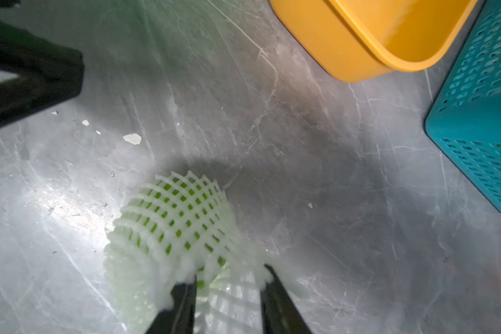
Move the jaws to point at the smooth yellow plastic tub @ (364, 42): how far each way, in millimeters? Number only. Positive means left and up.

-98, +95

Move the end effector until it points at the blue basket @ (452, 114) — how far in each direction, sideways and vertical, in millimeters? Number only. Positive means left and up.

-233, +36

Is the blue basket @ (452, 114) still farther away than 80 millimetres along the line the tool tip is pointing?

Yes.

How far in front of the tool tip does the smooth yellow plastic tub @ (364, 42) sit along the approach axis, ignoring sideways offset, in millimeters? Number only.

100

